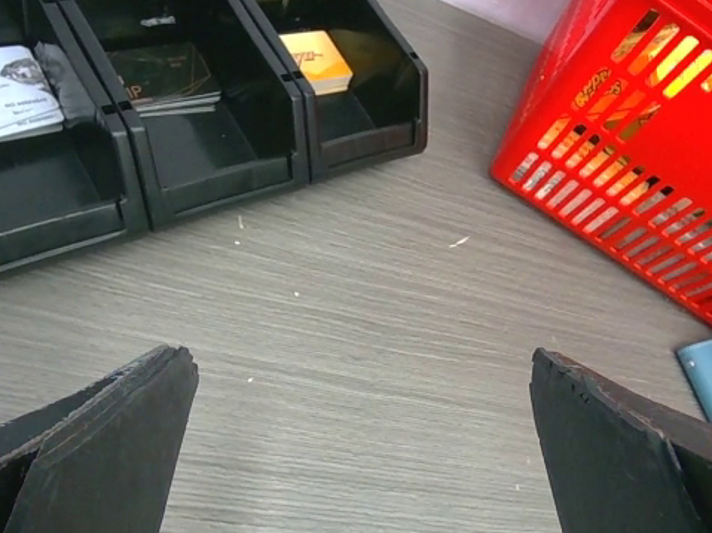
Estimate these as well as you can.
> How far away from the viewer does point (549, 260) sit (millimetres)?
Point (549, 260) sits about 525 millimetres away.
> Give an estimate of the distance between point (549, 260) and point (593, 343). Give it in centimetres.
Approximately 8.3 centimetres.
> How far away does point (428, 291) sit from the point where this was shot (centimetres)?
Roughly 45.8 centimetres from the viewpoint.
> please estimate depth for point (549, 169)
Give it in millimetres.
501 millimetres from the camera.
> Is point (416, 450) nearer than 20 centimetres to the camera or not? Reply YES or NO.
NO
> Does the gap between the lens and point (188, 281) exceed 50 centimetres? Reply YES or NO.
NO
